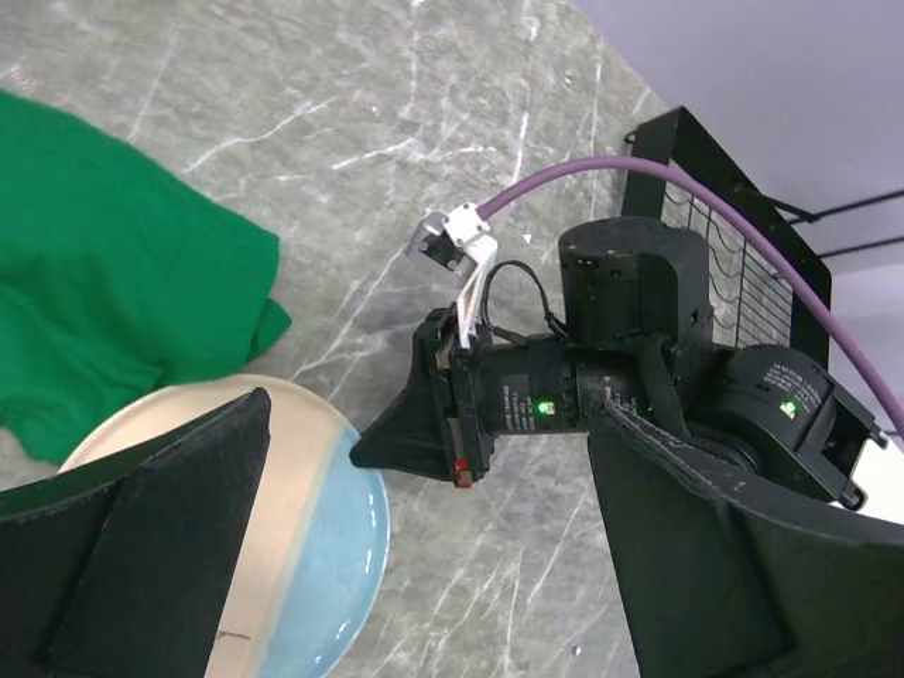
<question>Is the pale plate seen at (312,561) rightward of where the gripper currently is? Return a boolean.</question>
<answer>False</answer>
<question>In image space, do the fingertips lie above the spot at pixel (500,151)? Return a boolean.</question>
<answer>False.</answer>
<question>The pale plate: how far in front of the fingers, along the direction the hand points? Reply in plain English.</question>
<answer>3.7 centimeters or so.</answer>
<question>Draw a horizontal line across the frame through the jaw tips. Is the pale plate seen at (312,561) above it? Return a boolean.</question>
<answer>False.</answer>
